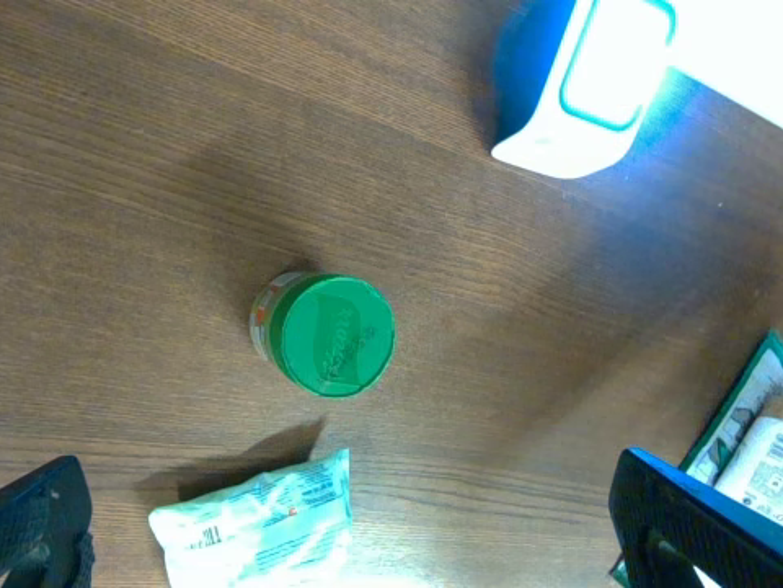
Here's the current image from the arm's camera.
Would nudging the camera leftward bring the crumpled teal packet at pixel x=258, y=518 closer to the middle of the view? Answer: yes
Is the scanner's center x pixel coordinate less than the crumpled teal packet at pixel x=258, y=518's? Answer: no
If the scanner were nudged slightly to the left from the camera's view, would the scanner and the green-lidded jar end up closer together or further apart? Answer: closer together
